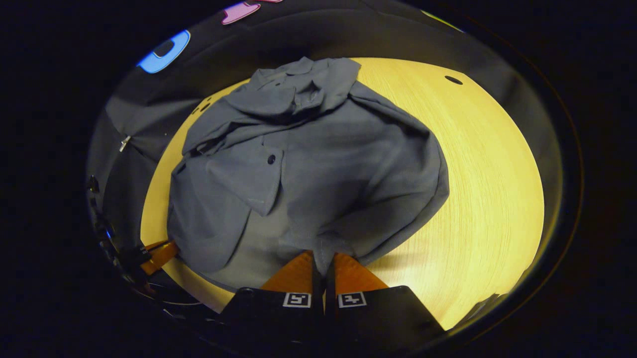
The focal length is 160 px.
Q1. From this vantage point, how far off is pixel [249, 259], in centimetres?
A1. 14.7cm from the camera.

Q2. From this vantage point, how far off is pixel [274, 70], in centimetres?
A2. 38.3cm from the camera.

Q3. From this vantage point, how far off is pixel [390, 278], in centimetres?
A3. 11.5cm from the camera.

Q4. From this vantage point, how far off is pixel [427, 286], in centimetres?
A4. 9.9cm from the camera.

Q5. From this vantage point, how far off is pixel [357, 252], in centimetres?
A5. 12.3cm from the camera.

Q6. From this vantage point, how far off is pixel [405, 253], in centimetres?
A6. 12.3cm from the camera.

